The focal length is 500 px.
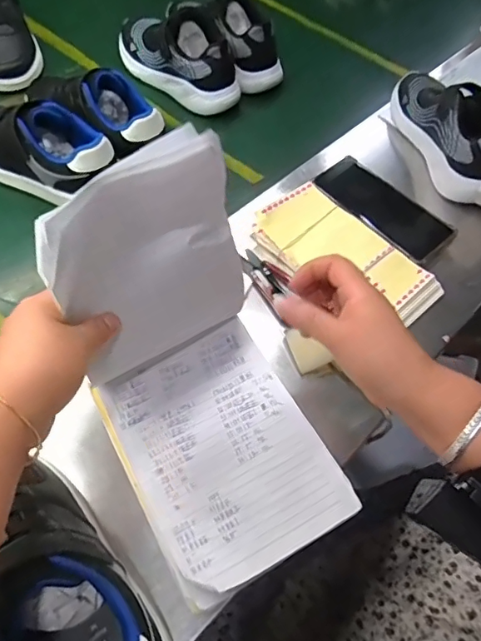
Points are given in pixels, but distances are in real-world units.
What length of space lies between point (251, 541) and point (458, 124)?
1.587 ft

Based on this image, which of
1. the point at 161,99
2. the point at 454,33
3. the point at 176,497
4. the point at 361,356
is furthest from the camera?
the point at 454,33

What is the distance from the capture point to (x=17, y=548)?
0.30m

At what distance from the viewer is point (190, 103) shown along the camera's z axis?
69.4 cm

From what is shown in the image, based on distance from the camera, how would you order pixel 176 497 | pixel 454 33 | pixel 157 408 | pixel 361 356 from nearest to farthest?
pixel 361 356 → pixel 176 497 → pixel 157 408 → pixel 454 33

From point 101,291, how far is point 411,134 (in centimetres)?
48.3

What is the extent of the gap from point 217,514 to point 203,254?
20.1 centimetres

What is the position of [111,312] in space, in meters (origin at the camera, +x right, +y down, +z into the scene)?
(-0.091, -0.006, 0.353)

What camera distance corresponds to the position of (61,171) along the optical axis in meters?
0.55

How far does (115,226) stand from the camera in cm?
31.5

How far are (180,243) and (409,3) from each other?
3.003ft

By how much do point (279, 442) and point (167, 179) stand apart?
233 mm

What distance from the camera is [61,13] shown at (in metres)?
1.13

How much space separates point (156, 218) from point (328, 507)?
257mm

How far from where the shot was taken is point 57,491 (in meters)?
0.37

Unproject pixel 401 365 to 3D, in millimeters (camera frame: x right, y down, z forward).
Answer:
(106, 29, 332)

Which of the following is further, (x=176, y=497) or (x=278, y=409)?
(x=278, y=409)

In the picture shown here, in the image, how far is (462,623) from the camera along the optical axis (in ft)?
1.55

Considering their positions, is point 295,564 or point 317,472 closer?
point 317,472

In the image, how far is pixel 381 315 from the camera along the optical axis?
0.34 meters

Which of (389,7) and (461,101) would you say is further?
(389,7)

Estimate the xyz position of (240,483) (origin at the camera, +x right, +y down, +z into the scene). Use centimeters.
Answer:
(0.0, 13.1, 40.6)

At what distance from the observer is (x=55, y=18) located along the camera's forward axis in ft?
3.72
